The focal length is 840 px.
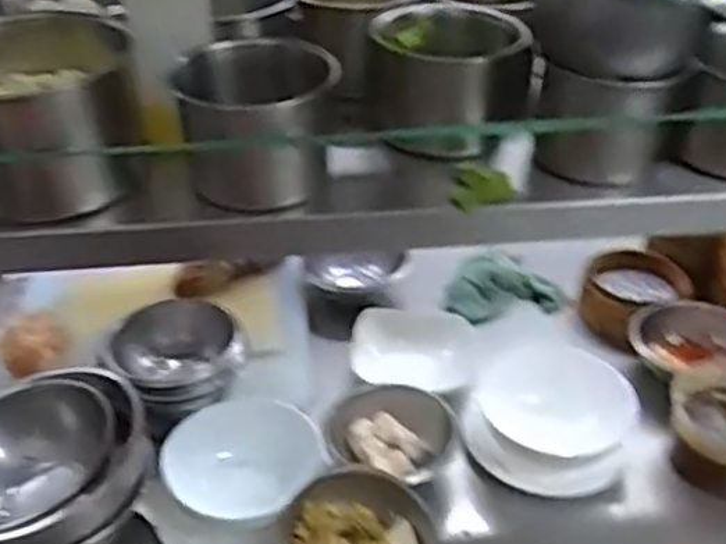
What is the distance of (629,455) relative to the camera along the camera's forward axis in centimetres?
92.4

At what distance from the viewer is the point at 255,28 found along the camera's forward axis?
0.696 metres

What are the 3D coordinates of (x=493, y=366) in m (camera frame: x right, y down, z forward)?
(0.152, 0.111, 0.970)

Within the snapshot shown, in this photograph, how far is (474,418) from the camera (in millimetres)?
930

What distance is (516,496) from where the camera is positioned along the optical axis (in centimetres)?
90.8

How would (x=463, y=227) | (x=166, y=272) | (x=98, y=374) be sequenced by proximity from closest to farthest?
(x=463, y=227), (x=98, y=374), (x=166, y=272)

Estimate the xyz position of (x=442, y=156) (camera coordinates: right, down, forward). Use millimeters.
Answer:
(66, -93, 689)

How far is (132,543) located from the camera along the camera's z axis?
838 millimetres

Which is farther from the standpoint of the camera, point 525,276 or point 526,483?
point 525,276

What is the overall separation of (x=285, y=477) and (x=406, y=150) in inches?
15.50

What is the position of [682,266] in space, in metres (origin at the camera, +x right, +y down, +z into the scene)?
(0.433, -0.006, 1.136)

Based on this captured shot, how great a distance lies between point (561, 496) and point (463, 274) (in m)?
0.358

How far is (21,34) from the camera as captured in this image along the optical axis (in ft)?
2.121

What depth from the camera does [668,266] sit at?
1139 millimetres

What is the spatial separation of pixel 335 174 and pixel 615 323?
595 millimetres

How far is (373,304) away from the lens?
43.38 inches

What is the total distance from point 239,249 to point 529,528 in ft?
1.543

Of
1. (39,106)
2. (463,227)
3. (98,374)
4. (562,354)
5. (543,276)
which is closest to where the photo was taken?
(39,106)

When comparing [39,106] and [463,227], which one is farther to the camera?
[463,227]

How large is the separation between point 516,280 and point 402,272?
0.172 meters

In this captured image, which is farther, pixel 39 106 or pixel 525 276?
pixel 525 276

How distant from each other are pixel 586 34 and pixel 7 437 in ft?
2.163

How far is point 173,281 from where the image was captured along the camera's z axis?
1.123 metres
